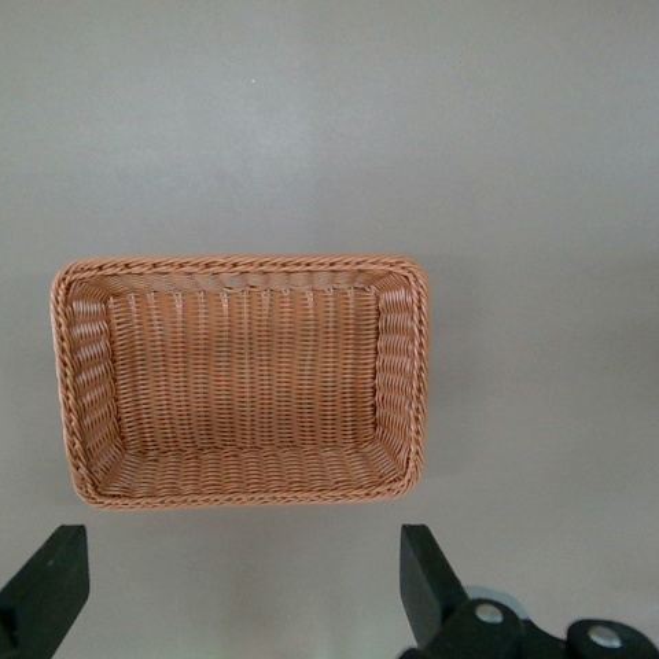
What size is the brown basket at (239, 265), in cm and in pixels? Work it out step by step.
Real span ≈ 34.4 cm
Edge pixels: (59, 386), (427, 374)
Span in the image = sqrt((427 - 59)^2 + (386 - 374)^2) = 368 px
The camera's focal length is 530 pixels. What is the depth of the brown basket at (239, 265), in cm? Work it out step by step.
Distance = focal length * real span / span in the image = 530 * 34.4 / 368 = 49.5 cm
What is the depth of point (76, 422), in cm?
49.3
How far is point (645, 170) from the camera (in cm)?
53.7
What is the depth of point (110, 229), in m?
0.519
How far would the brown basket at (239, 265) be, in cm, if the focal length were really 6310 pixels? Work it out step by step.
Distance = focal length * real span / span in the image = 6310 * 34.4 / 368 = 589.8 cm
